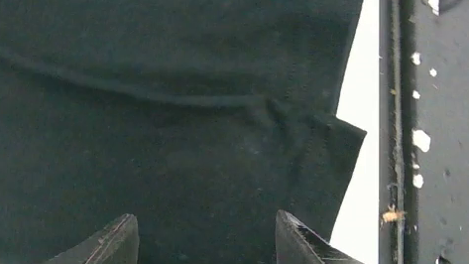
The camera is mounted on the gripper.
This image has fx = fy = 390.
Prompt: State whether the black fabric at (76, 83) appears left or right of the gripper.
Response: For the black fabric at (76, 83), it's left.

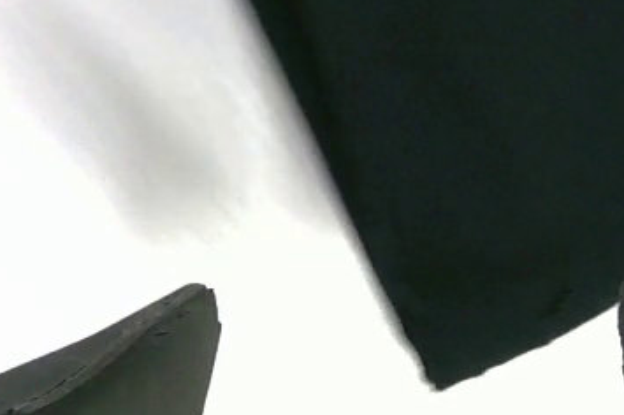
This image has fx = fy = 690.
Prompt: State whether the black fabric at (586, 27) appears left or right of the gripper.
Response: For the black fabric at (586, 27), it's right.

